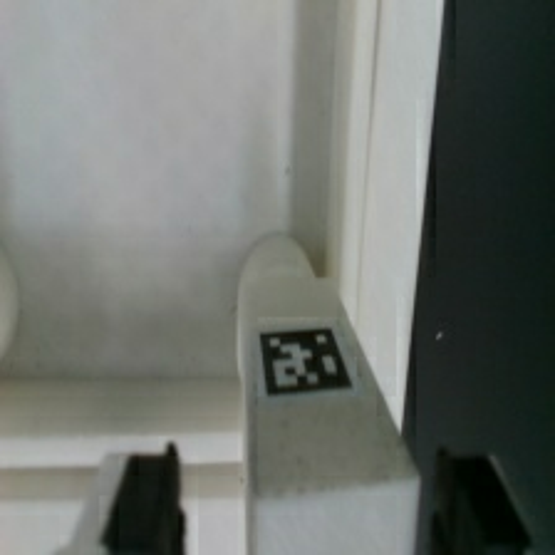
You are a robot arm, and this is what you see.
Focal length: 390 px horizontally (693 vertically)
<question>Compare the spot at (293, 392) with the spot at (226, 55): which one is closer to the camera?</question>
<answer>The spot at (293, 392).</answer>
<question>does the spot at (199, 531) exceed 30 centimetres in distance from the camera</question>
<answer>No.</answer>
<question>Please tell me whether the spot at (454, 107) or the spot at (6, 479) is farther from the camera.</question>
<answer>The spot at (454, 107).</answer>
<question>If I drew a straight line from the spot at (78, 78) to the spot at (199, 531), how long would it be?</question>
<answer>9.9 centimetres.</answer>
